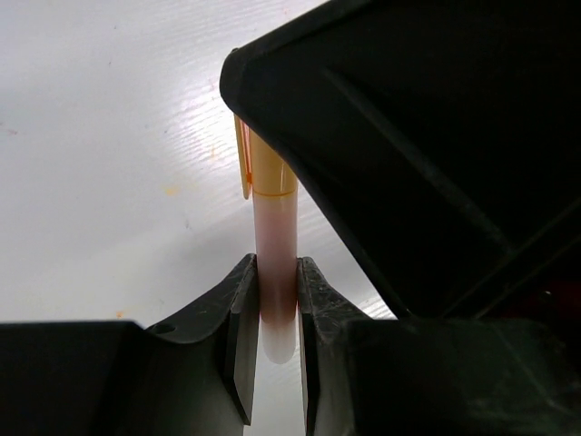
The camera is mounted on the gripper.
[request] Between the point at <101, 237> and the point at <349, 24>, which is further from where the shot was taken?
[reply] The point at <101, 237>
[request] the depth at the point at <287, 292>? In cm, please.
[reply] 10.1 cm
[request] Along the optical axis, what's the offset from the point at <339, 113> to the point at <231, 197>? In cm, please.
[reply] 13.2 cm
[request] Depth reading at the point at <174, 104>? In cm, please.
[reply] 20.0 cm
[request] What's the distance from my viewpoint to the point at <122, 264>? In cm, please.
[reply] 18.7 cm
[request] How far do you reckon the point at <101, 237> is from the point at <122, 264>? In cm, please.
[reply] 1.8 cm
